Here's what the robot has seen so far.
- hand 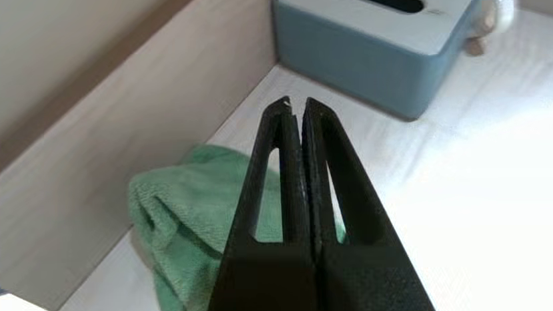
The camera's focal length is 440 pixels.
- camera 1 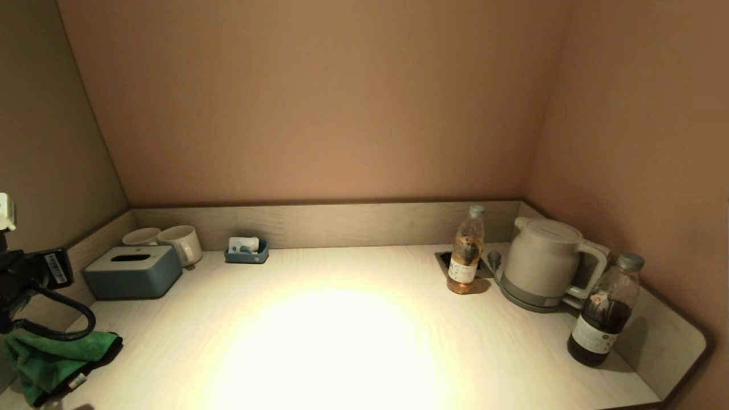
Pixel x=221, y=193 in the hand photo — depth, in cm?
30.1
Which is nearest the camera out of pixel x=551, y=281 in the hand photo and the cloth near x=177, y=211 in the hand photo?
cloth near x=177, y=211 in the hand photo
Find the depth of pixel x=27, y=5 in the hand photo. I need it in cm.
21.9
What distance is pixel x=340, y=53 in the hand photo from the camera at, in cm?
39.1
